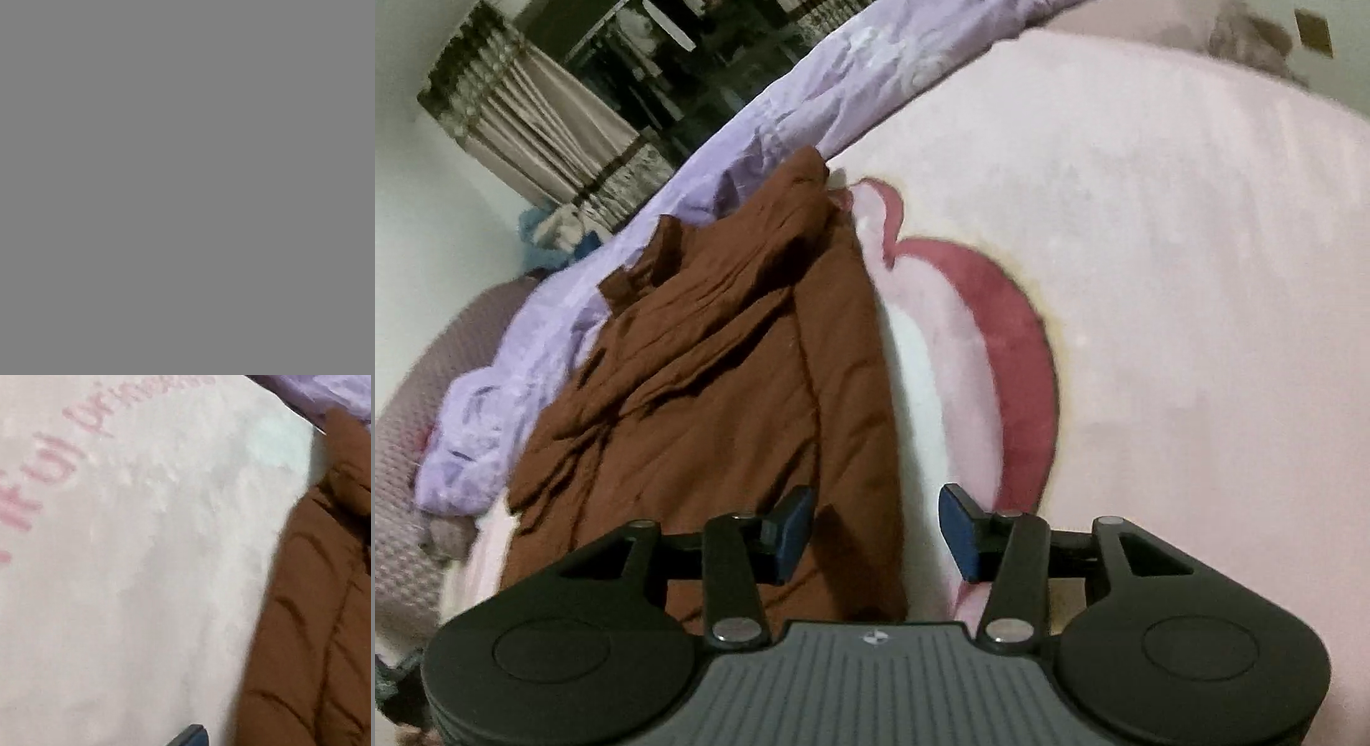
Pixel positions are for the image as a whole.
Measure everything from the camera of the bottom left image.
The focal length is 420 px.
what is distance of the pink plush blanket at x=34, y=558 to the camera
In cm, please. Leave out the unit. 17.3
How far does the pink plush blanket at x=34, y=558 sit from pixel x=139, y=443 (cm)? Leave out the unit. 12.1
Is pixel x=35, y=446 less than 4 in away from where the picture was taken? no
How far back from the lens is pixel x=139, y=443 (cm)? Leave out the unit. 26.4
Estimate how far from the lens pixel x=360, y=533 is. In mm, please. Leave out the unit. 312
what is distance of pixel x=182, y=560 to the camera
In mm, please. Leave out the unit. 219
